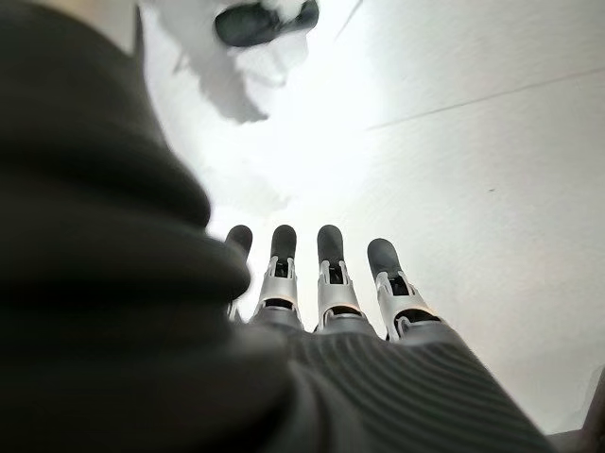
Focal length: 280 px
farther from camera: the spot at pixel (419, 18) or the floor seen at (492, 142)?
I'd go with the floor seen at (492, 142).
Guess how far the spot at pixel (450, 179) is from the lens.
Roughly 58.2 centimeters.
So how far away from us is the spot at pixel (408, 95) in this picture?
Looks like 52.3 centimeters.
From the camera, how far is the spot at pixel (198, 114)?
The depth is 51.8 centimeters.
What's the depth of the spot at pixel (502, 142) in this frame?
Estimated at 55.4 centimeters.
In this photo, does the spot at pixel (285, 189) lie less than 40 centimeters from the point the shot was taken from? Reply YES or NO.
NO
